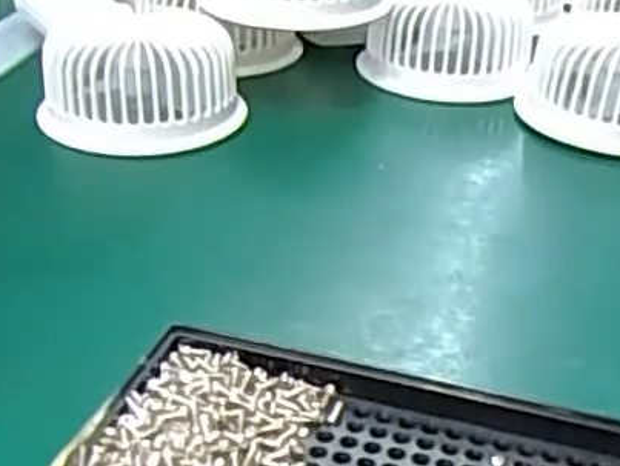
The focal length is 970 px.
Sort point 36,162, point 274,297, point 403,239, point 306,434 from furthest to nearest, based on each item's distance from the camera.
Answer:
point 36,162, point 403,239, point 274,297, point 306,434

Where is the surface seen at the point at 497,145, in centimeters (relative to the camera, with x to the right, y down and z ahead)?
(8.3, -3.9, 42.9)

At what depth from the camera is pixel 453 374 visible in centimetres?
28.5

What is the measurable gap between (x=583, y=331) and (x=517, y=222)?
0.072m

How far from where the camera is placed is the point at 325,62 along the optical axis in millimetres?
496

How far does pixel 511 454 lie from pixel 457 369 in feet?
0.174

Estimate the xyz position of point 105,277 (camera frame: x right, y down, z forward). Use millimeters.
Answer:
(-70, 15, 329)

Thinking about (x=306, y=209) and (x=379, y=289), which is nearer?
(x=379, y=289)

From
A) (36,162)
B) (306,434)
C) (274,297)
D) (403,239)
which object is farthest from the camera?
(36,162)

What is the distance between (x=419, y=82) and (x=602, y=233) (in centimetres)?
13.7

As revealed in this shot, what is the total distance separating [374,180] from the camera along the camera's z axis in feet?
1.299

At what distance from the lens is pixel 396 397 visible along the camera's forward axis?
0.248 meters

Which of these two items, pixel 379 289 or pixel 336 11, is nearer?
pixel 379 289

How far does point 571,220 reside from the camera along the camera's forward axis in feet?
1.225

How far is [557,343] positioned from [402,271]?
6.2 centimetres

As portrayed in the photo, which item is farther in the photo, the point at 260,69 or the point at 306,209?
the point at 260,69

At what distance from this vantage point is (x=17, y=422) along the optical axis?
276 millimetres

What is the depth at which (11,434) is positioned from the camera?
27.2cm

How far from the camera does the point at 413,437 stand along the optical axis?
239 mm

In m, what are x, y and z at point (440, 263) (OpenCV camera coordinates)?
(0.046, 0.011, 0.339)

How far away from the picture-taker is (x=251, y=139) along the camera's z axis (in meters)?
0.422

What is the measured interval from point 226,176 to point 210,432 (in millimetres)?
178

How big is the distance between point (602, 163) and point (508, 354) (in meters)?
0.154
